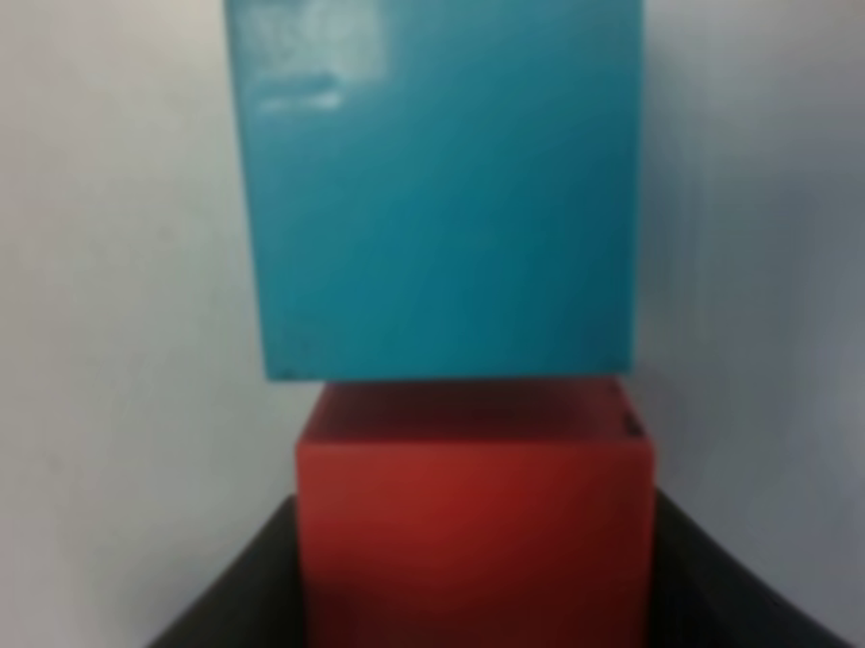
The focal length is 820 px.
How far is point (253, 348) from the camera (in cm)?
12.8
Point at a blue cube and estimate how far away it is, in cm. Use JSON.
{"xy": [439, 147], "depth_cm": 7.8}
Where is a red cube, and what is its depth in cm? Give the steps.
Position in the image: (476, 513)
Edges: (299, 513), (652, 513)
Span in pixels = 652 - 299 = 353 px
Real span ≈ 4.1 cm
Depth = focal length · real span / span in pixels = 820 · 4.1 / 353 = 9.5 cm
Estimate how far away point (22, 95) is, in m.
0.117
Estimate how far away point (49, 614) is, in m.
0.141
